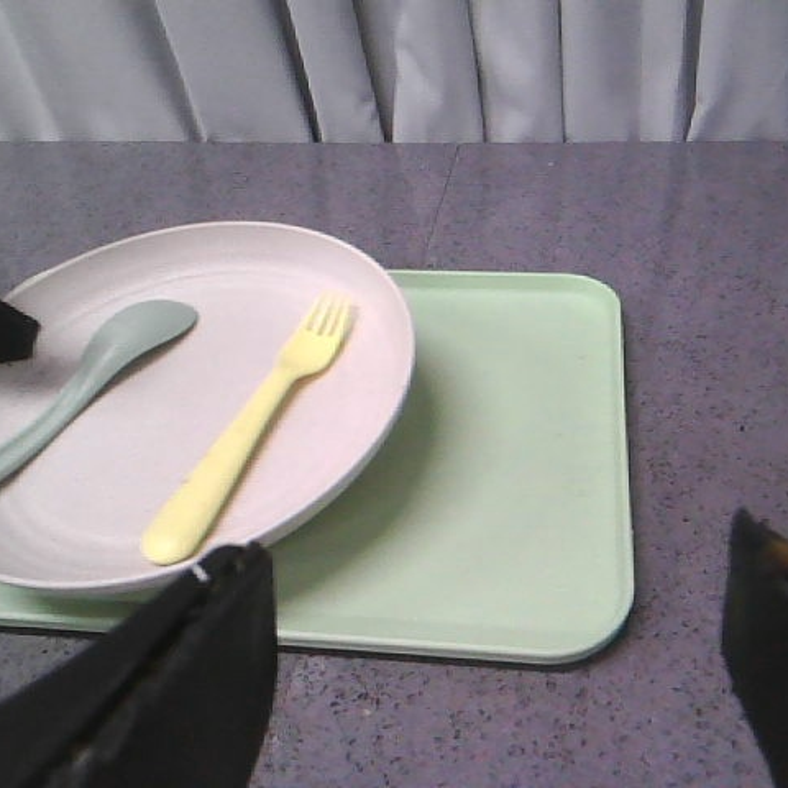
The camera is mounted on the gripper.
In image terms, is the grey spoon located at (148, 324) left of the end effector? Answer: yes
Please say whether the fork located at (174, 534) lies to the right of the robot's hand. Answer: no
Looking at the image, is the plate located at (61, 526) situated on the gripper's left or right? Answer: left
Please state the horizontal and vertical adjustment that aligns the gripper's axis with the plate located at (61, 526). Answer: left: 18.9 cm, then down: 11.9 cm
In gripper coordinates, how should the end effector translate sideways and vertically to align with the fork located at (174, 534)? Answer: left: 13.3 cm, then down: 11.3 cm
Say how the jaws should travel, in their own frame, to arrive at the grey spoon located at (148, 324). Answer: left: 18.9 cm, then down: 6.2 cm, then forward: 33.6 cm
